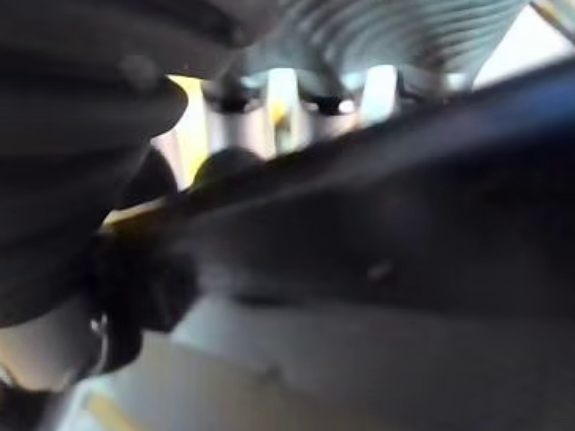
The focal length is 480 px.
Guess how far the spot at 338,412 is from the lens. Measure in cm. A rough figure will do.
7 cm

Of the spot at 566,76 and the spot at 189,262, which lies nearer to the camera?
the spot at 566,76

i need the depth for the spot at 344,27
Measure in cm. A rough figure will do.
9 cm

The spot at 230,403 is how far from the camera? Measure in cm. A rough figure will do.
8 cm

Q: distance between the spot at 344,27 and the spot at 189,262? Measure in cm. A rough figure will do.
5 cm

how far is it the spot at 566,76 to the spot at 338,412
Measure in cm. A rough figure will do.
5 cm

